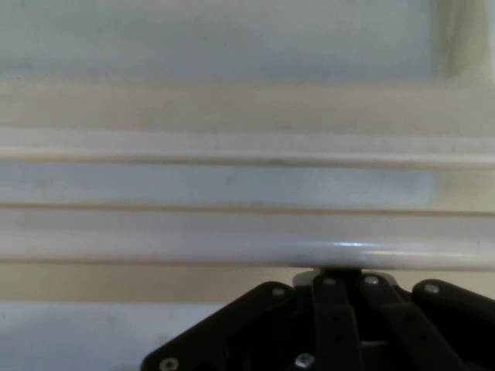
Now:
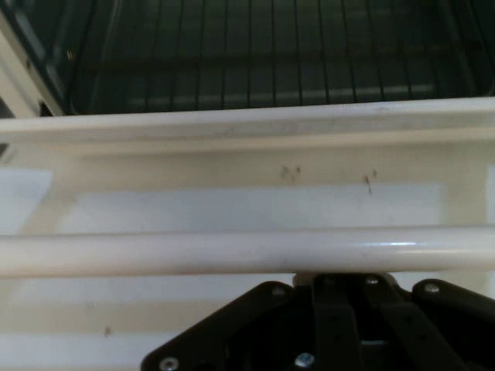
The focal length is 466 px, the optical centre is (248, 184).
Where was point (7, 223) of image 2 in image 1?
out of view
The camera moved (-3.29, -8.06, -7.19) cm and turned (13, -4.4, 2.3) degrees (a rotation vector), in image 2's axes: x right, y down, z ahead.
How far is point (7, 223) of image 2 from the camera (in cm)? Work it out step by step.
Match in image 1: out of view, so can't triangulate
Depth: about 42.3 cm
